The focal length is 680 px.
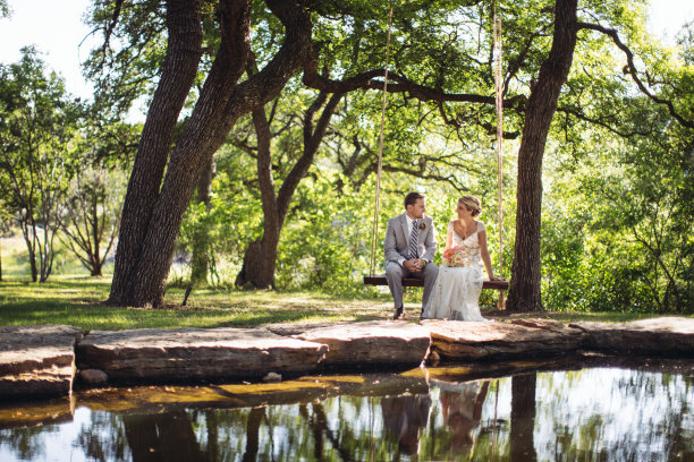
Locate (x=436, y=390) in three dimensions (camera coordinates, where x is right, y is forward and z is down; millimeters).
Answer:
(695, 5297, 1244)

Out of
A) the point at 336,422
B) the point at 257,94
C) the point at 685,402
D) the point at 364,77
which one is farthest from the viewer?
the point at 364,77

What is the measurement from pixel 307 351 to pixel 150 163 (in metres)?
4.95

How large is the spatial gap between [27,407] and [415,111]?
37.9 feet

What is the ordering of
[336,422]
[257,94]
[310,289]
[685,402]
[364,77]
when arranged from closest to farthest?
[336,422]
[685,402]
[257,94]
[364,77]
[310,289]

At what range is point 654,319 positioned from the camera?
26.9ft

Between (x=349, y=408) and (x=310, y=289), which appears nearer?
(x=349, y=408)

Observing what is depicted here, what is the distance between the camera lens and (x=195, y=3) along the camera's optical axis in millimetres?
9547

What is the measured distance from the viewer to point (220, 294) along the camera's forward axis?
12633 mm

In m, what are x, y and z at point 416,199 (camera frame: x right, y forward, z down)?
(0.88, 8.57, -0.39)

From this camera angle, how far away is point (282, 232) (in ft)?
58.2

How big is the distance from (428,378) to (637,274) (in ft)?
26.4

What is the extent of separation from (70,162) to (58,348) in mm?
13449

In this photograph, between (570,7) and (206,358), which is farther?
(570,7)

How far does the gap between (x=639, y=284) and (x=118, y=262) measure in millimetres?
9187

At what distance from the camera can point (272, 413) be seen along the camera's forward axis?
440 centimetres

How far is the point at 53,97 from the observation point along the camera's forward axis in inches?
631

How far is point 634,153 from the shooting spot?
12.9 m

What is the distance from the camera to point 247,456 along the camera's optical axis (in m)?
3.49

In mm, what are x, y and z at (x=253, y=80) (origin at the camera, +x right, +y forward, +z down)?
(-1305, 9461, -2095)

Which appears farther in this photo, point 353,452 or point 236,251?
point 236,251

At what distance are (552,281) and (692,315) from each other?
11.0ft

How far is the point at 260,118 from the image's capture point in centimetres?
1430
